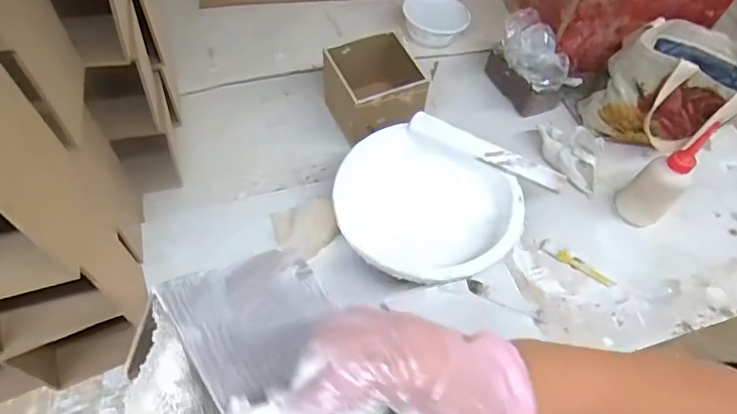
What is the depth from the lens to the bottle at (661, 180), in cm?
64.1
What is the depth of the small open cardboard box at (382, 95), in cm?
71.5
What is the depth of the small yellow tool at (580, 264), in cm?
65.8
